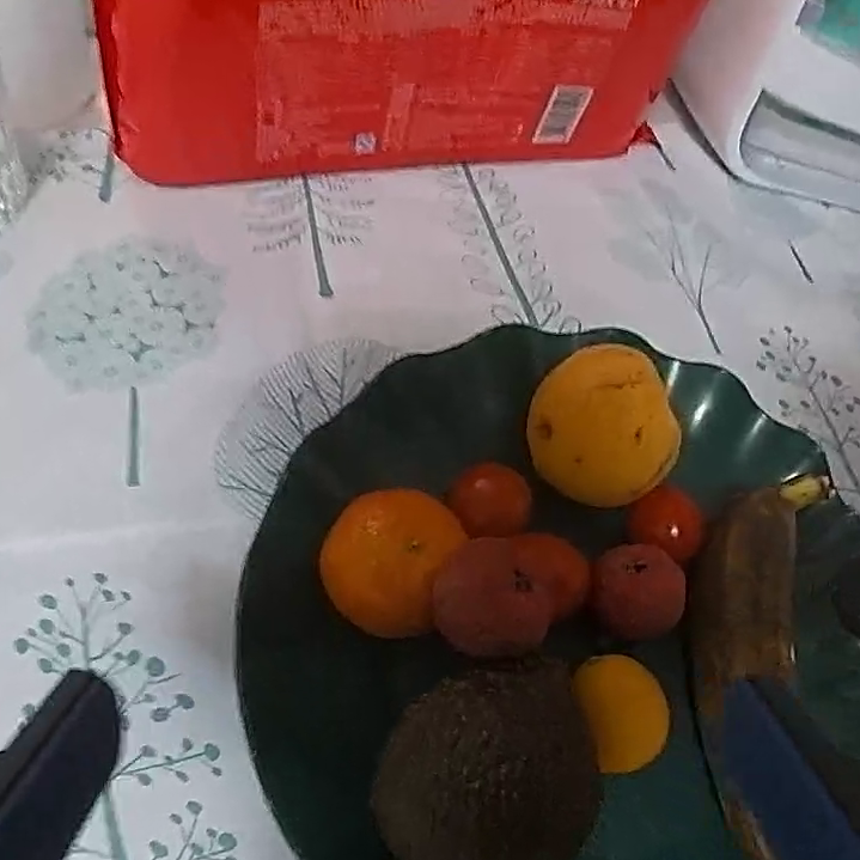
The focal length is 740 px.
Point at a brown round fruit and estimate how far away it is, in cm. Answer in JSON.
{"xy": [633, 583], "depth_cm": 22.2}
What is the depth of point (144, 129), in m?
0.290
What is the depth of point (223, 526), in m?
0.250
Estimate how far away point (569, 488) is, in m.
0.246
